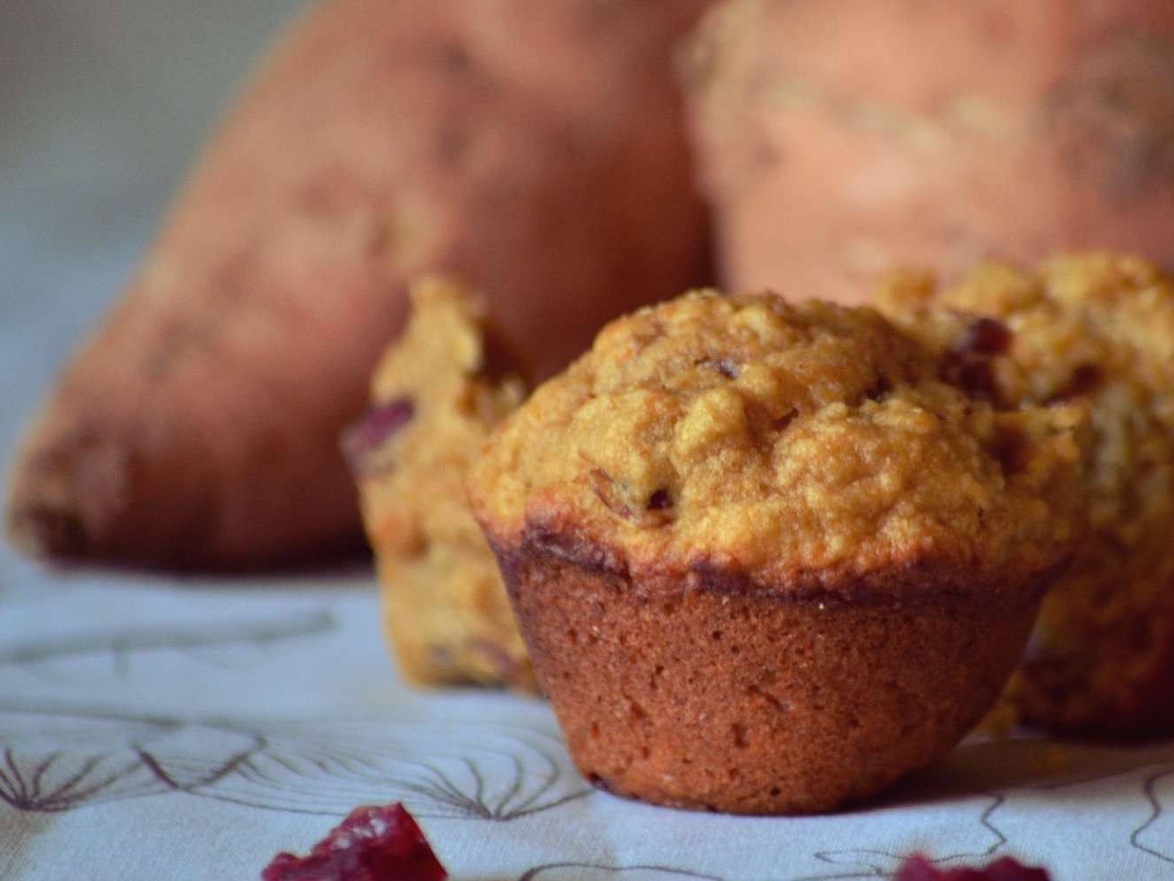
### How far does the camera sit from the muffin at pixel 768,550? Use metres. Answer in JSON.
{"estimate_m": 0.214}

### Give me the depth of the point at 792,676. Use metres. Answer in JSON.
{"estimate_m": 0.220}

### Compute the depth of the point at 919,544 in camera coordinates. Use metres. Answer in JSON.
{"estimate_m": 0.215}

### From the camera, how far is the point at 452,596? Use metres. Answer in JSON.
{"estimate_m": 0.266}

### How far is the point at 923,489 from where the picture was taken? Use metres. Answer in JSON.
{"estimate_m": 0.217}

